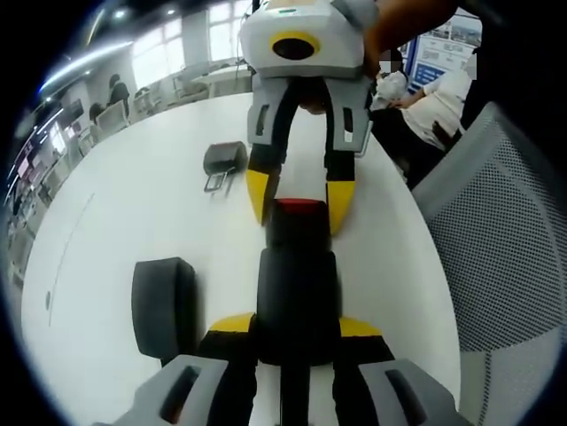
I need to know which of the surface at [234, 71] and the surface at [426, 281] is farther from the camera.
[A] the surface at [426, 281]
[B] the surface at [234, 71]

[B]

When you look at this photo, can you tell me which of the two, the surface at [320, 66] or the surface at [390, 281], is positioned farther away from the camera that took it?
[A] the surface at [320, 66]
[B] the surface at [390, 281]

[B]

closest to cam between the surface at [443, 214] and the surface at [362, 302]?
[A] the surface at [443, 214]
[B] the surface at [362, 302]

[B]

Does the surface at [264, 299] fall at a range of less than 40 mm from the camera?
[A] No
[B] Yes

[A]

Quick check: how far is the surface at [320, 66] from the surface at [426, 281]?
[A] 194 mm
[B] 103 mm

[A]

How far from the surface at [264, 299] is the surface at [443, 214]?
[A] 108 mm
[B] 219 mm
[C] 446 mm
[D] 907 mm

[B]

